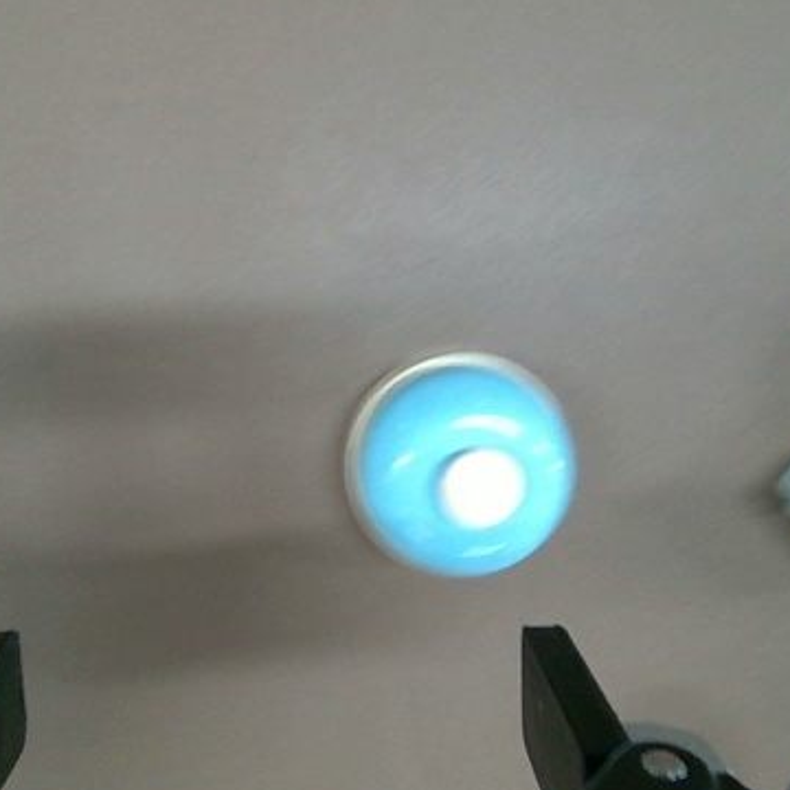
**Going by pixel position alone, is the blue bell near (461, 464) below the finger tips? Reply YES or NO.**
NO.

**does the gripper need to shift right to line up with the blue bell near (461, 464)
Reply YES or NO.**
YES.

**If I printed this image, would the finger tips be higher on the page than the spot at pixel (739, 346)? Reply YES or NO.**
NO.

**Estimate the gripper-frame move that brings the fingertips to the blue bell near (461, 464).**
Right by 4.5 cm, up by 2.1 cm, forward by 5.2 cm.

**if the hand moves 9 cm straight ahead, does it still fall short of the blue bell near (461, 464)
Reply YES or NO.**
NO.

